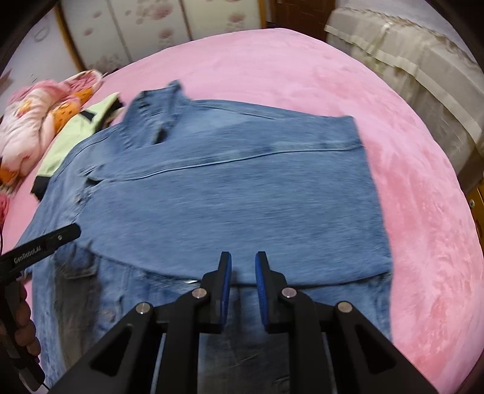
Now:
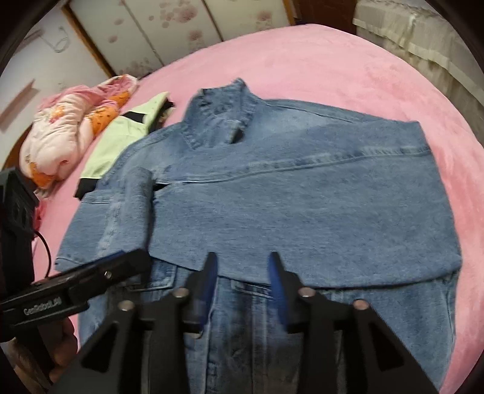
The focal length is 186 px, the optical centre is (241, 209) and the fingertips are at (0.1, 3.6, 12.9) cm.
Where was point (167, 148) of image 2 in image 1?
[106, 148]
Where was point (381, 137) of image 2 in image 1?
[302, 133]
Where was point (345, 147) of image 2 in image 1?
[257, 143]
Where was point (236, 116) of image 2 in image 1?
[164, 117]
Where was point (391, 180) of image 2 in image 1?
[302, 175]
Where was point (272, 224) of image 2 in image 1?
[172, 219]
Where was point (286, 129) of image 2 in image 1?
[203, 129]
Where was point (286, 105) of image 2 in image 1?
[212, 105]
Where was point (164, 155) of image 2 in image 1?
[103, 154]
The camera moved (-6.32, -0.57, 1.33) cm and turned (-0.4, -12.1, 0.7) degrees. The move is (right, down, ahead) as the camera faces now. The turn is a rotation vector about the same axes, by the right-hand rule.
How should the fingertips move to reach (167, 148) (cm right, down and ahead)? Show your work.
Same point in image 1: (106, 148)
Lens distortion: too large to triangulate
Depth ~ 29.7 cm
Right of the camera ~ -13.1 cm
Down from the camera ~ -10.7 cm
From the fingertips = (right, down, depth) - fingertips = (-13.1, -10.7, 29.7) - (0.1, 3.6, 12.9) = (-13.2, -14.3, 16.8) cm
Between the fingers? no
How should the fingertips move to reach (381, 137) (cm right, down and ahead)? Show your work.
Same point in image 1: (302, 133)
Lens distortion: too large to triangulate
Depth ~ 17.4 cm
Right of the camera ~ 17.9 cm
Down from the camera ~ -9.1 cm
From the fingertips = (right, down, depth) - fingertips = (17.9, -9.1, 17.4) - (0.1, 3.6, 12.9) = (17.8, -12.7, 4.5) cm
Between the fingers? no
